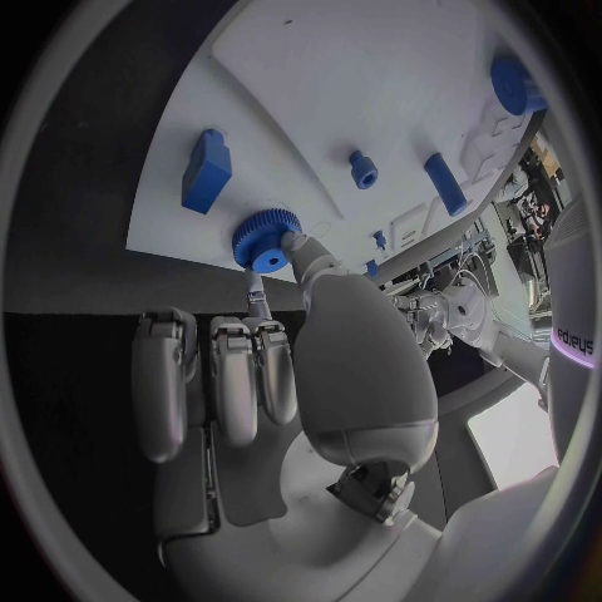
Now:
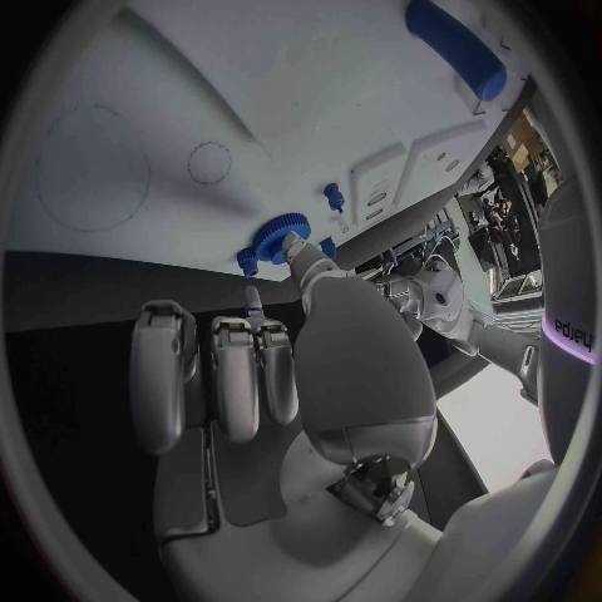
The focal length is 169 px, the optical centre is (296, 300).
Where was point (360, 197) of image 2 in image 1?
[396, 236]
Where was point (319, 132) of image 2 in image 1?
[374, 212]
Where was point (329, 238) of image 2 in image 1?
[372, 260]
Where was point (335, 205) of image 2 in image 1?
[380, 244]
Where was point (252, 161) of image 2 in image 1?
[339, 227]
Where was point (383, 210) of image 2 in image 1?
[414, 239]
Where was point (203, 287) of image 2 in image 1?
[280, 293]
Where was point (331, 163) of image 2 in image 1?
[379, 222]
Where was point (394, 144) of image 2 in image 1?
[419, 205]
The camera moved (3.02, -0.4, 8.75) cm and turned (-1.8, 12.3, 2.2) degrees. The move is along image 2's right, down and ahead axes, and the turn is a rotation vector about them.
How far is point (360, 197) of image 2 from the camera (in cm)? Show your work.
Same point in image 1: (396, 236)
Lens distortion: too large to triangulate
Depth by eye: about 14.9 cm
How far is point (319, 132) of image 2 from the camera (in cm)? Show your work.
Same point in image 1: (374, 212)
Lens distortion: too large to triangulate
Depth by eye: about 7.6 cm
